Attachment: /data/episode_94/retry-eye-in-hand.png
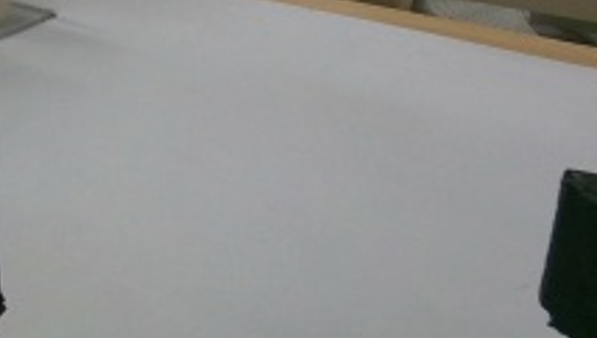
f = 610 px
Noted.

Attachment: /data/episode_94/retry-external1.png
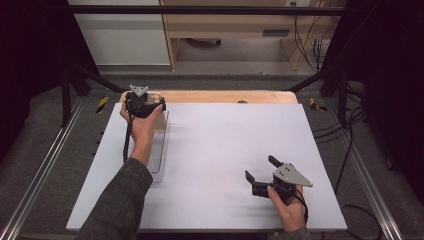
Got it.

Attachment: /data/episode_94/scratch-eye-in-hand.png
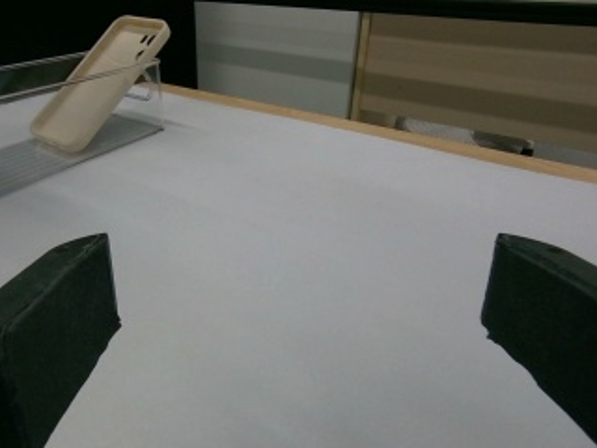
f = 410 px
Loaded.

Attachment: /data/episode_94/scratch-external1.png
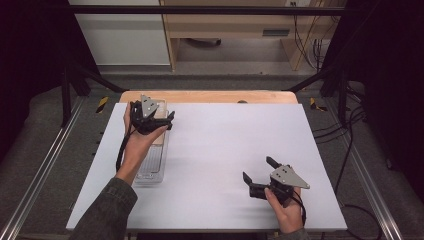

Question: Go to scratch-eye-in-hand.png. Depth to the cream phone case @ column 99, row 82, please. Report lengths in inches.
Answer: Along the camera's viewing axis, the cream phone case @ column 99, row 82 is 14.6 in out.

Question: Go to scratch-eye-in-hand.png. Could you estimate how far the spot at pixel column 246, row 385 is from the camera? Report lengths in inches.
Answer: From the lens, the spot at pixel column 246, row 385 is about 7.0 in away.

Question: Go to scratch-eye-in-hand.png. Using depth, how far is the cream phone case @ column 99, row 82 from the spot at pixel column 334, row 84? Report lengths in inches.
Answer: The spot at pixel column 334, row 84 lies at a distance from the cream phone case @ column 99, row 82 of about 49.4 in.

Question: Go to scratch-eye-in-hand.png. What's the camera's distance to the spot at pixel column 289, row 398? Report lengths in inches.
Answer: The distance between the lens and the spot at pixel column 289, row 398 is 6.9 in.

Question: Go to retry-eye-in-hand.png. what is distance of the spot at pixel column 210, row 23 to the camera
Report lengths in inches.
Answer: The spot at pixel column 210, row 23 has a depth from the camera of 16.8 in.

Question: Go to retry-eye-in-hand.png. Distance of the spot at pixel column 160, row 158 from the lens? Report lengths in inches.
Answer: Along the camera's viewing axis, the spot at pixel column 160, row 158 is 11.0 in out.

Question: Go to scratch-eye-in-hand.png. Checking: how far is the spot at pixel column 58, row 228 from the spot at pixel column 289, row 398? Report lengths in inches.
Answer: The Euclidean distance from the spot at pixel column 58, row 228 to the spot at pixel column 289, row 398 measures 7.9 in.

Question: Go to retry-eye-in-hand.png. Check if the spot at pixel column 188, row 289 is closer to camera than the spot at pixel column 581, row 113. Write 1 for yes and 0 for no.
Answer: 1

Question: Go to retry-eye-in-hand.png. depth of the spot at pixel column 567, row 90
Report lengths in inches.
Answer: The distance between the camera and the spot at pixel column 567, row 90 comes out to 14.4 in.

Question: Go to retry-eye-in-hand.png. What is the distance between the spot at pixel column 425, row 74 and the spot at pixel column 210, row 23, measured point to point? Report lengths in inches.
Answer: Straight-line distance, the spot at pixel column 425, row 74 to the spot at pixel column 210, row 23: 6.1 in.

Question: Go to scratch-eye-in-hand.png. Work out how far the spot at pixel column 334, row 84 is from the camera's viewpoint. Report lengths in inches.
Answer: The camera is separated from the spot at pixel column 334, row 84 by 59.9 in.

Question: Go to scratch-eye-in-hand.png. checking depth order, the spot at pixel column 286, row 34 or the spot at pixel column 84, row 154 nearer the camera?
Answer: Looking at the spot at pixel column 286, row 34 and the spot at pixel column 84, row 154, what sits nearer the lens is the spot at pixel column 84, row 154.

